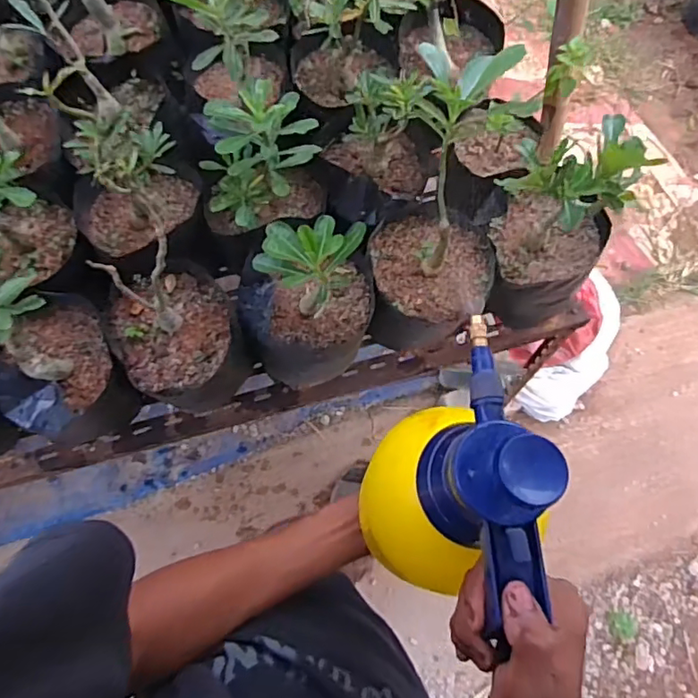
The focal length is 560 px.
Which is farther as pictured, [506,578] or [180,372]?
[180,372]

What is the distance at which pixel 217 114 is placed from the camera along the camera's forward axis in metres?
0.730

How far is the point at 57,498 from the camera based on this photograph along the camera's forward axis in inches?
58.55

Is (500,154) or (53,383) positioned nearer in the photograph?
(53,383)

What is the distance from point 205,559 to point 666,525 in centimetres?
141.8

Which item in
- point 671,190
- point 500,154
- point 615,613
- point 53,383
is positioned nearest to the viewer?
point 53,383

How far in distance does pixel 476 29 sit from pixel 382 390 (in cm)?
92.1

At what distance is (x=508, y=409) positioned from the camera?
151.5 centimetres

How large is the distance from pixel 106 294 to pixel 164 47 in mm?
469

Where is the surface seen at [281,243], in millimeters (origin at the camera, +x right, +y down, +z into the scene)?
(-83, -131, 668)

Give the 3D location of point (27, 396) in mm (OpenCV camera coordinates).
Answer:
(-450, 62, 783)

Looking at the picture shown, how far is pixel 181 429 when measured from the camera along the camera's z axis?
91.3 centimetres

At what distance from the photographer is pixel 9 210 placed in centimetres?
80.7

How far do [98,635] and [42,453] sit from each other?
2.209ft

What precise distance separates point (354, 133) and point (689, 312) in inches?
51.48

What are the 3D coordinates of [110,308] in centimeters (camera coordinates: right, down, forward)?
(-34.1, -6.2, 78.9)

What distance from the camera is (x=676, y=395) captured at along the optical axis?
159.2 cm

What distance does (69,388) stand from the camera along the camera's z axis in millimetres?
778

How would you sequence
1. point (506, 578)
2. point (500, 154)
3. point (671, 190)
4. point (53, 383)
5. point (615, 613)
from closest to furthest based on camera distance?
point (506, 578) < point (53, 383) < point (500, 154) < point (615, 613) < point (671, 190)

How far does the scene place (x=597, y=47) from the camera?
183.5 centimetres

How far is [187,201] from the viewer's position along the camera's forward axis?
34.15 inches

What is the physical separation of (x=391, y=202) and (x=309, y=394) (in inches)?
13.40

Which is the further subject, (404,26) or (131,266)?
(404,26)
